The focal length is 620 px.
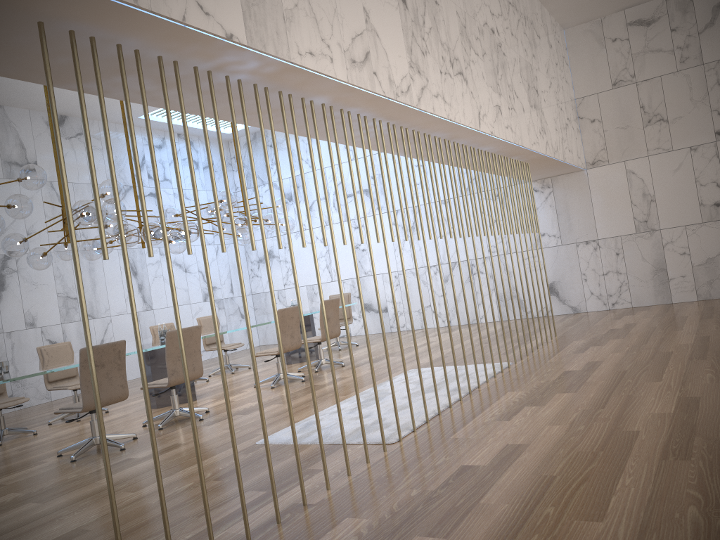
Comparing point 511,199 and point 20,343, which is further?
point 20,343

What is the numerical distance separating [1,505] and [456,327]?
8808 mm

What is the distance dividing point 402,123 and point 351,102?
3.24ft

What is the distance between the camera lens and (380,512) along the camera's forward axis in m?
3.25

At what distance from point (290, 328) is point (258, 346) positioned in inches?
273

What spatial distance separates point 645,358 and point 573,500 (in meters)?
3.62

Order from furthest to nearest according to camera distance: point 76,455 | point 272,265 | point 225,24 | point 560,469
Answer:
1. point 272,265
2. point 76,455
3. point 560,469
4. point 225,24

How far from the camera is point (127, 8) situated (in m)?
2.63

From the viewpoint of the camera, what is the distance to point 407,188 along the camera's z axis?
41.8ft

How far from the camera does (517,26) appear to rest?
26.8 ft

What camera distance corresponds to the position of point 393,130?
205 inches

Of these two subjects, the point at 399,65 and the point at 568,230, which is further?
the point at 568,230

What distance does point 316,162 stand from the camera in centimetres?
1382

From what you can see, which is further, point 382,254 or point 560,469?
point 382,254

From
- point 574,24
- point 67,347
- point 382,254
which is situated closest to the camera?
point 67,347

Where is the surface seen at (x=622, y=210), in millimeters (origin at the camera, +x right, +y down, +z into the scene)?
(4510, -1020, 10708)

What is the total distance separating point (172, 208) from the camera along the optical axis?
30.7ft

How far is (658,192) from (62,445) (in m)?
9.50

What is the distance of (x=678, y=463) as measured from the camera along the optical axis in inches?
129

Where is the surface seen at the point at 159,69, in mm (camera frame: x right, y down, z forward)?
(-981, -984, 3058)

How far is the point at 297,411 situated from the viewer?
6.26 metres

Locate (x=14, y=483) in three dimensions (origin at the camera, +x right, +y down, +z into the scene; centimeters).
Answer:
(-284, 175, 513)

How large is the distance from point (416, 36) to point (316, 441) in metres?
3.39
